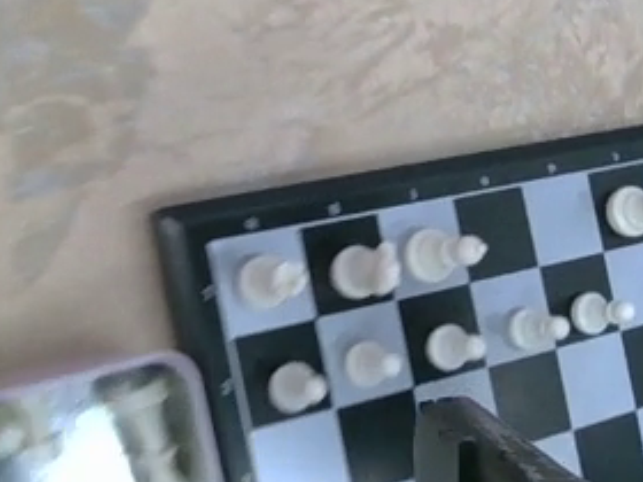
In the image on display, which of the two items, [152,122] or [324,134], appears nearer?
[152,122]

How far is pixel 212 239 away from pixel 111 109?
0.189ft

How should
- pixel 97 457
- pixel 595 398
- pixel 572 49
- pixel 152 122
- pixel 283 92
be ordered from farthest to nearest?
pixel 572 49
pixel 595 398
pixel 283 92
pixel 152 122
pixel 97 457

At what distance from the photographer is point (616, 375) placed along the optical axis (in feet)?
1.283

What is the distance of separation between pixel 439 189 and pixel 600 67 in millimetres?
110

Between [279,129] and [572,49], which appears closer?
[279,129]

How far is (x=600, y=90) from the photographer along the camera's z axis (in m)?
0.424

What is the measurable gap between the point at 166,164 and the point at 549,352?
161 millimetres

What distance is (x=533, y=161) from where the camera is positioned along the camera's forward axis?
38.5cm

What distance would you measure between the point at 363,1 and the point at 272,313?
0.424ft

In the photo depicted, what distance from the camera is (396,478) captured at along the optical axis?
1.140ft

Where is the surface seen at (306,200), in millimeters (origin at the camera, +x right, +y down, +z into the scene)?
(-6, -14, 344)

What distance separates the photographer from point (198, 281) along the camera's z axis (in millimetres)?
325

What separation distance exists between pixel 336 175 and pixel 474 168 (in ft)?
0.171

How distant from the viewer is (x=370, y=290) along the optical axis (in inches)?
13.26

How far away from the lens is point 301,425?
335 mm

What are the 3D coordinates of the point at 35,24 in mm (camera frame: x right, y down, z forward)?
(-97, -73, 328)

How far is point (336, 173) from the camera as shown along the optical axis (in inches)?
14.50

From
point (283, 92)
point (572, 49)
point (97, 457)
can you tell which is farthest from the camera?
point (572, 49)

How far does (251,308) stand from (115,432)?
61mm

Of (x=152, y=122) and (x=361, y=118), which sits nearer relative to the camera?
(x=152, y=122)

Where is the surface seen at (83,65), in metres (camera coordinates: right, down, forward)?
(-0.081, -0.060, 0.333)

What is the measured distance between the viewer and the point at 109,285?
0.329m
